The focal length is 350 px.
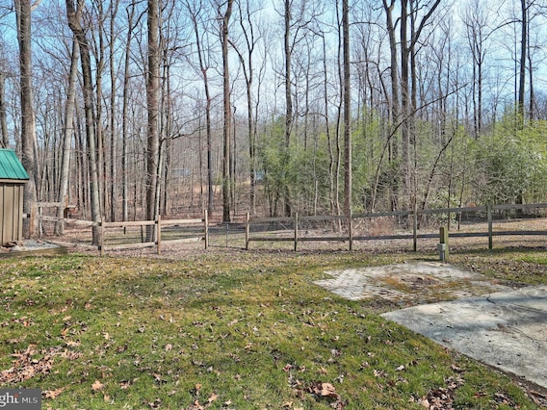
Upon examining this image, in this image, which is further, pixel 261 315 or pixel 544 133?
pixel 544 133

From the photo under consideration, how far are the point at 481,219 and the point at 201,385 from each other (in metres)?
18.2

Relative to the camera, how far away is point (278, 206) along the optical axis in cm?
2362

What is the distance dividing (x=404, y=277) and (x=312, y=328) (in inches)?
119

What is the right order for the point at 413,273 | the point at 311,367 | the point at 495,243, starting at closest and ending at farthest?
1. the point at 311,367
2. the point at 413,273
3. the point at 495,243

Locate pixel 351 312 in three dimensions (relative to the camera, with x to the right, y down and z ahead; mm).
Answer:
(1096, 1515, 4901)

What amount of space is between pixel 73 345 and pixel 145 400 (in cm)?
155

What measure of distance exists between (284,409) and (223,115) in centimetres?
2252

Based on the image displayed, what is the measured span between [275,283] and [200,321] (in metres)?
2.03

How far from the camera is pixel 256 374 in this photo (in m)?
3.40

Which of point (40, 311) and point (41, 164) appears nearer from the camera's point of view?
point (40, 311)

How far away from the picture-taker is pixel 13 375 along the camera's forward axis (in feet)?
11.3

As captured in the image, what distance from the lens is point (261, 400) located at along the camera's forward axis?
300cm

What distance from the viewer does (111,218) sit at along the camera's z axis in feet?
76.2

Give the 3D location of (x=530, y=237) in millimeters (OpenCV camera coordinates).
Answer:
(7786, 979, 10379)

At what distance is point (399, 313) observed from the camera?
4812 millimetres

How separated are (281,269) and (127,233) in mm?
13570

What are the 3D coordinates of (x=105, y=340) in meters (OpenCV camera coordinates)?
(-1.97, 1.59, 4.15)

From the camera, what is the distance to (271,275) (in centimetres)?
703

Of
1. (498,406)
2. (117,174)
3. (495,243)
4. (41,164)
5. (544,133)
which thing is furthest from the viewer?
(41,164)

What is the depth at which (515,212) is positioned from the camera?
18.1 metres

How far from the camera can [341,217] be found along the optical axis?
34.6ft

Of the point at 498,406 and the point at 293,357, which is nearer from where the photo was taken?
the point at 498,406
